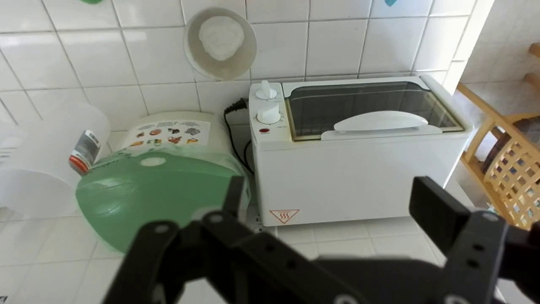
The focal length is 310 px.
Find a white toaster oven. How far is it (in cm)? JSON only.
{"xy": [358, 177], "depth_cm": 53.3}
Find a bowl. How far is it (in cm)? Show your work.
Position in the image: (249, 46)
Endpoints: (183, 44), (256, 44)
Apparent span = 256 - 183 = 73 px
Real span ≈ 12.3 cm
Depth = focal length · real span / apparent span = 310 · 12.3 / 73 = 52.2 cm
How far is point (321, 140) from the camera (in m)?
0.473
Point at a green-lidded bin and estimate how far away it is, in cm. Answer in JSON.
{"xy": [160, 185], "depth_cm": 49.2}
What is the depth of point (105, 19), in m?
0.533
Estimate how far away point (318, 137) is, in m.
0.480
